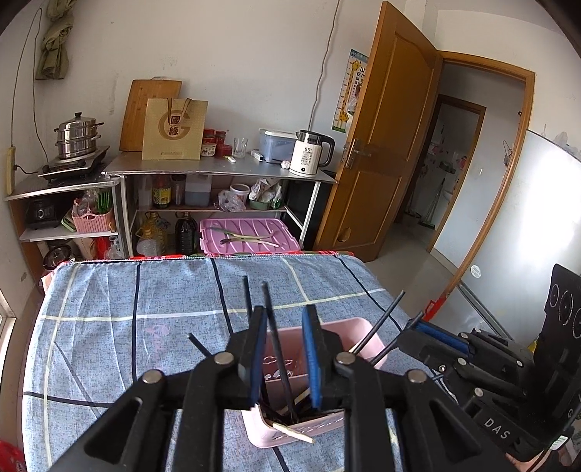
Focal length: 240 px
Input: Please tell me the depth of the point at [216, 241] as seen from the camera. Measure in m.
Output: 1.21
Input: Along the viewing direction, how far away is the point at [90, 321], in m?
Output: 0.27
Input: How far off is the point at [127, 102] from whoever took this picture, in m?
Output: 0.94
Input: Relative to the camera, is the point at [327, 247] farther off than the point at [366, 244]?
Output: no
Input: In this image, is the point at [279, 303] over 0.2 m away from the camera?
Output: yes
